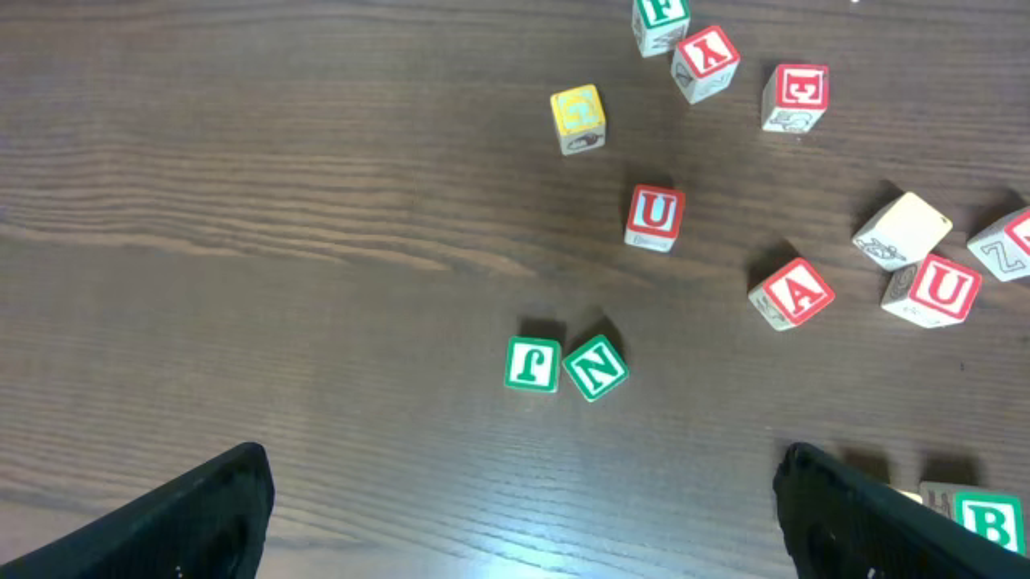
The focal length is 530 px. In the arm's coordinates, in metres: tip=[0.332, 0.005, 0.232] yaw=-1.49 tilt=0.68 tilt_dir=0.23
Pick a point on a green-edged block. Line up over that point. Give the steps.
Green-edged block: pixel (596, 367)
Spot straight below the gripper: (562, 426)
Error right in the picture ≈ 0.021 m
Error up in the picture ≈ 0.034 m
Picture right, in the arm's axes = (cos(yaw), sin(yaw)) = (cos(-1.49), sin(-1.49)) = (0.081, -0.997)
Picture up, in the arm's axes = (-sin(yaw), cos(yaw)) = (0.997, 0.081)
Move = error right × picture right + error up × picture up = 0.021 × (0.081, -0.997) + 0.034 × (0.997, 0.081) = (0.036, -0.018) m
Goal = tip + move = (0.332, 0.005) + (0.036, -0.018) = (0.368, -0.013) m
Length of the move = √(0.036² + (-0.018)²) = 0.040 m
Already lined up (within 0.02 m)? 0.040 ≥ 0.02, so no
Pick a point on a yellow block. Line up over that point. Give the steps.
Yellow block: pixel (576, 110)
Spot straight below the gripper: (562, 426)
Error right in the picture ≈ 0.013 m
Error up in the picture ≈ 0.199 m
Picture right, in the arm's axes = (cos(yaw), sin(yaw)) = (cos(-1.49), sin(-1.49)) = (0.081, -0.997)
Picture up, in the arm's axes = (-sin(yaw), cos(yaw)) = (0.997, 0.081)
Move = error right × picture right + error up × picture up = 0.013 × (0.081, -0.997) + 0.199 × (0.997, 0.081) = (0.199, 0.003) m
Goal = tip + move = (0.332, 0.005) + (0.199, 0.003) = (0.531, 0.008) m
Length of the move = √(0.199² + 0.003²) = 0.199 m
Already lined up (within 0.02 m)? 0.199 ≥ 0.02, so no
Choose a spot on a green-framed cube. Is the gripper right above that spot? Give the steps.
Green-framed cube: pixel (988, 512)
Spot straight below the gripper: (562, 426)
Error right in the picture ≈ 0.217 m
Error up in the picture ≈ -0.040 m
Picture right, in the arm's axes = (cos(yaw), sin(yaw)) = (cos(-1.49), sin(-1.49)) = (0.081, -0.997)
Picture up, in the arm's axes = (-sin(yaw), cos(yaw)) = (0.997, 0.081)
Move = error right × picture right + error up × picture up = 0.217 × (0.081, -0.997) + (-0.040) × (0.997, 0.081) = (-0.022, -0.220) m
Goal = tip + move = (0.332, 0.005) + (-0.022, -0.220) = (0.310, -0.215) m
Length of the move = √((-0.022)² + (-0.220)²) = 0.221 m
Lined up (within 0.02 m)? 0.221 ≥ 0.02, so no
